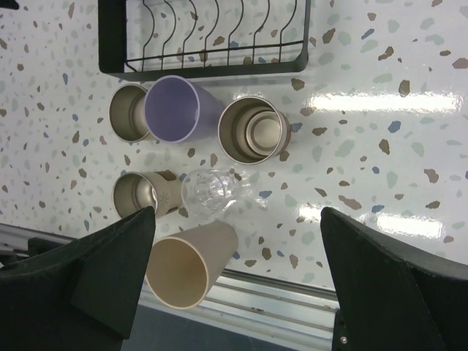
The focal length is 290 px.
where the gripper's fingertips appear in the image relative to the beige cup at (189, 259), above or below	above
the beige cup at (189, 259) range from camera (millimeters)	399
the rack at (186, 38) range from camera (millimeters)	431
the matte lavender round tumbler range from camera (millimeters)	400
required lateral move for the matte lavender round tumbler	left
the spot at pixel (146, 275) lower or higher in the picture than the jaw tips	lower
